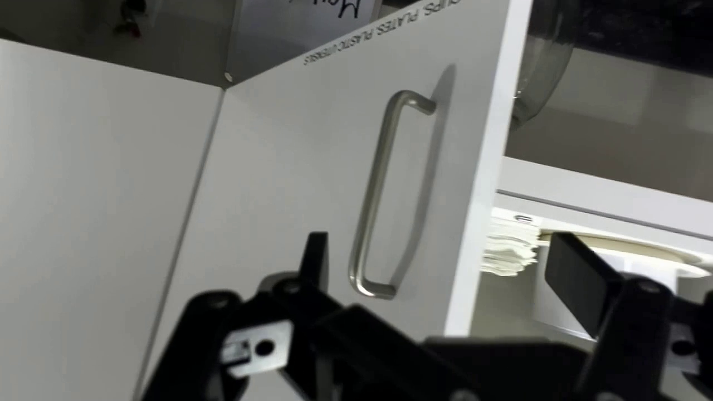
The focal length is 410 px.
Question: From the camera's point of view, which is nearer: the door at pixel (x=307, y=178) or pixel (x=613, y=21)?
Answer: In this photo, of the door at pixel (x=307, y=178) and pixel (x=613, y=21), the one closer to the camera is the door at pixel (x=307, y=178).

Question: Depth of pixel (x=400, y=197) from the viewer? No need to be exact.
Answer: Looking through the camera, pixel (x=400, y=197) is about 0.19 m away.

